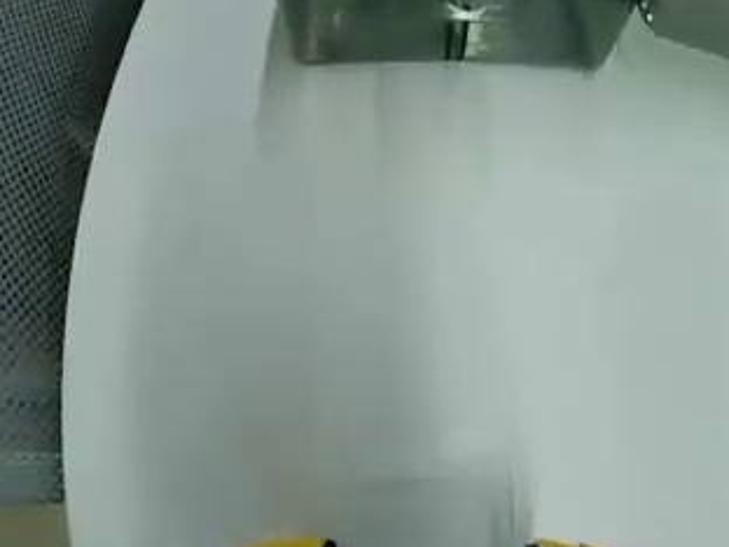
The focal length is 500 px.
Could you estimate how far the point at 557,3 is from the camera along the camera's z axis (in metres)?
0.125

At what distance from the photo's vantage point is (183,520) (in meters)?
0.128

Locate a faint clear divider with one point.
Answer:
(426,536)

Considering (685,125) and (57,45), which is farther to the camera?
(57,45)

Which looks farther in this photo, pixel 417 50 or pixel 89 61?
pixel 89 61

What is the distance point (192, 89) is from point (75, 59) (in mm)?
75

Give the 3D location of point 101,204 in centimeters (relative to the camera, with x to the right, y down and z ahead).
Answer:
(-9.7, -2.7, 16.2)

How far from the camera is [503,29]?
0.141m

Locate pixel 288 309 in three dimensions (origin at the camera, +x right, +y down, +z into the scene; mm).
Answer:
(-22, 10, 144)

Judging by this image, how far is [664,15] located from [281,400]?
0.562ft

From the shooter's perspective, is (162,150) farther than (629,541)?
Yes

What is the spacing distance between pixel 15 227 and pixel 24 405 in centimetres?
6.3

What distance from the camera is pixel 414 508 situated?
0.124m

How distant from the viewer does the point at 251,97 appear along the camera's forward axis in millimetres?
168

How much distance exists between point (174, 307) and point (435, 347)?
0.268 feet

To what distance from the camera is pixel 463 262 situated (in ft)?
0.469

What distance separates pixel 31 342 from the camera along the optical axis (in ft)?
0.475

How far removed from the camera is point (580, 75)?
0.160m
